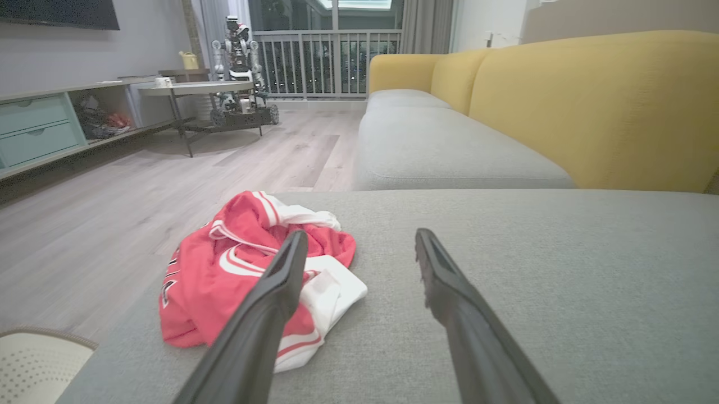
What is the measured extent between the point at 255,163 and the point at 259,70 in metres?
1.61

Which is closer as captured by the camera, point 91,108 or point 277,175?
point 277,175

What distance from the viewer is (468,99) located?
1.63 m

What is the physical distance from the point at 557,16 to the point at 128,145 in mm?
3105

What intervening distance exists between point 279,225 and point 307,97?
12.980 feet

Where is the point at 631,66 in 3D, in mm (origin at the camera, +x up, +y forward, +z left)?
(287, 583, -617)

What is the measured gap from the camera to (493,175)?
684 millimetres

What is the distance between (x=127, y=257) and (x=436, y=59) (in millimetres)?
2679

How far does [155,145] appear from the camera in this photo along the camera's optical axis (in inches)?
89.05

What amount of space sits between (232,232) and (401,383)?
0.705 feet

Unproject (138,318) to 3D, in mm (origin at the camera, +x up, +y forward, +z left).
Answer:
(-129, 277, 226)

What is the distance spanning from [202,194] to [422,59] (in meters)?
2.25

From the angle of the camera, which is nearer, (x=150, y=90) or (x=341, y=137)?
(x=150, y=90)

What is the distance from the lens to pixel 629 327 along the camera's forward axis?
0.753 ft

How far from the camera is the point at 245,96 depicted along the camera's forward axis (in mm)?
2794

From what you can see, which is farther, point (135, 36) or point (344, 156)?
point (135, 36)

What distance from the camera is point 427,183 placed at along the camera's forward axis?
684 millimetres

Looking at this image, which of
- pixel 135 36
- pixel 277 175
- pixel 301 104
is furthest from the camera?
pixel 301 104

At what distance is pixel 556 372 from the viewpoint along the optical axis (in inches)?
8.02

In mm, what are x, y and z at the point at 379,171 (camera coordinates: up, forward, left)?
(59, 722, -58)

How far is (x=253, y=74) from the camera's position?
2745 millimetres

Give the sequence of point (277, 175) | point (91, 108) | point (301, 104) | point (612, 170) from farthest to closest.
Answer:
point (301, 104)
point (91, 108)
point (277, 175)
point (612, 170)

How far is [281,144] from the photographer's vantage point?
7.331 feet
